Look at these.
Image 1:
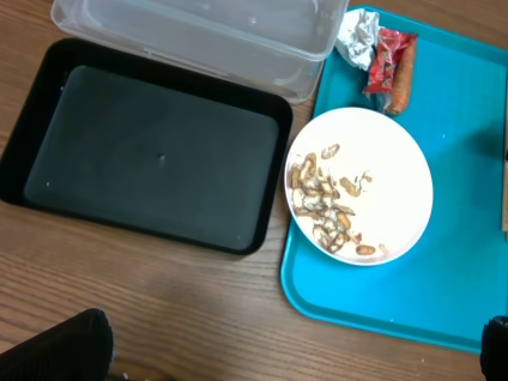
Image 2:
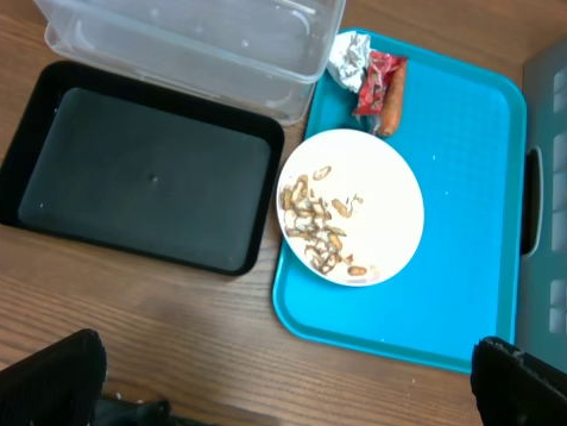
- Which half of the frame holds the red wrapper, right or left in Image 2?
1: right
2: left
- 1
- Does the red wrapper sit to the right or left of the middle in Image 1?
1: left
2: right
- 2
